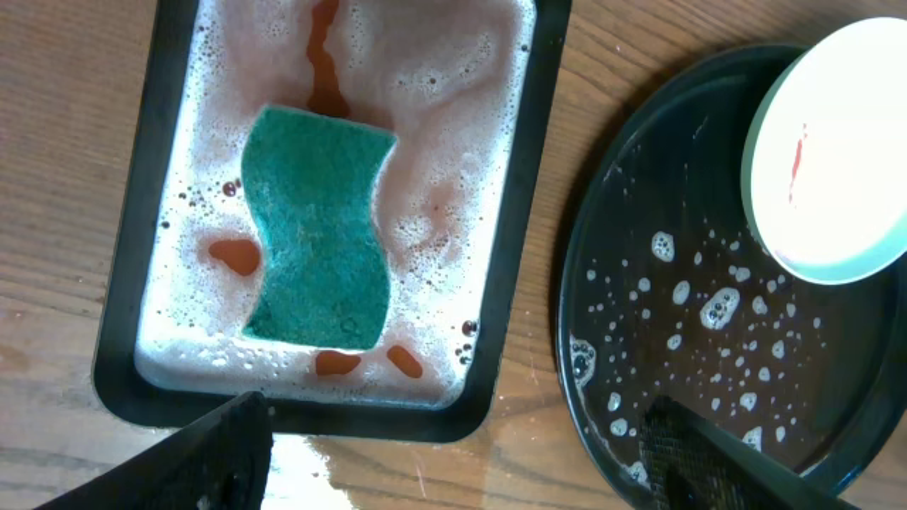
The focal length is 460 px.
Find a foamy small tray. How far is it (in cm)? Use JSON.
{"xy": [149, 395], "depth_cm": 21.6}
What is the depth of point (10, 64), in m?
0.208
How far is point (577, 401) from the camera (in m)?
0.302
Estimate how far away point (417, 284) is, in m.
0.264
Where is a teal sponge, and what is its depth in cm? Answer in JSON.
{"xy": [313, 155], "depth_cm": 22.4}
